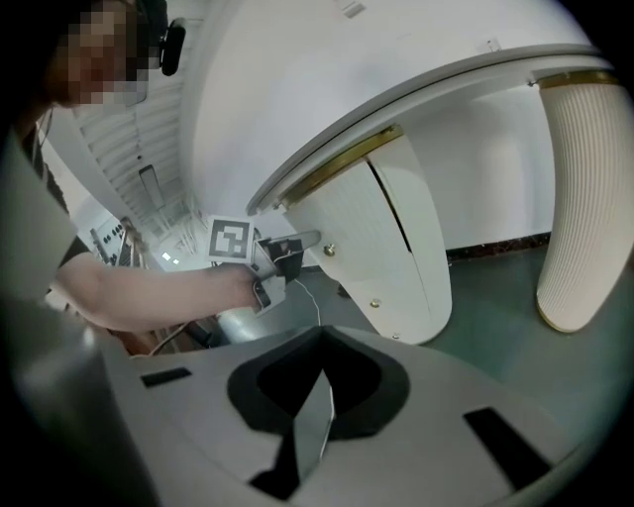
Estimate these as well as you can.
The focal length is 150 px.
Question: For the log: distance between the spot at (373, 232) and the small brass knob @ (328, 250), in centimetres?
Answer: Around 10.3cm.

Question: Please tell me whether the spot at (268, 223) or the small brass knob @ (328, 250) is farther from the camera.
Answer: The spot at (268, 223).

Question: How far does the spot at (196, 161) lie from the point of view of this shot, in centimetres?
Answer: Around 145.5cm.

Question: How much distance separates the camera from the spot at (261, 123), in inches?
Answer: Around 29.5in.

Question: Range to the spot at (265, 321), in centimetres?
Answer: Around 137.0cm.

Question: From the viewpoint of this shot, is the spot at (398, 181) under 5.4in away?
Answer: Nope.

